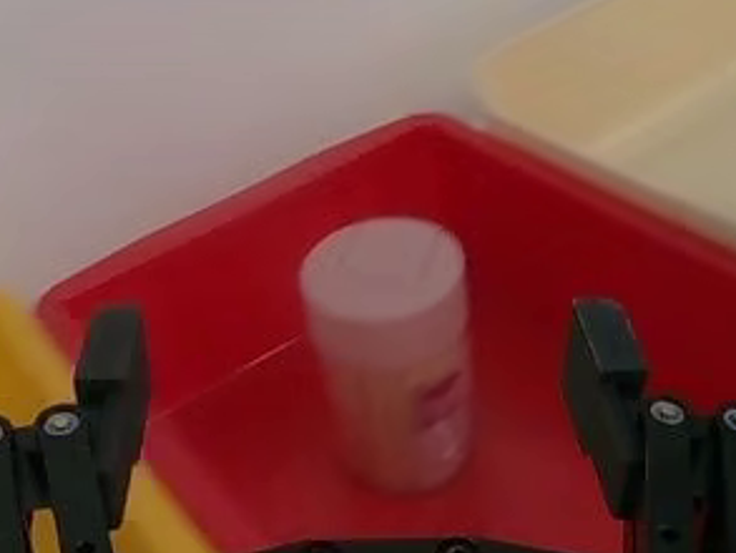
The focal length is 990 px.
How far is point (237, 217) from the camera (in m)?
0.364
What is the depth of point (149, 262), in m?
0.348
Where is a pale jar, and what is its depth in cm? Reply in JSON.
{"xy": [393, 350], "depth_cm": 29.1}
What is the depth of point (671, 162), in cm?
49.9
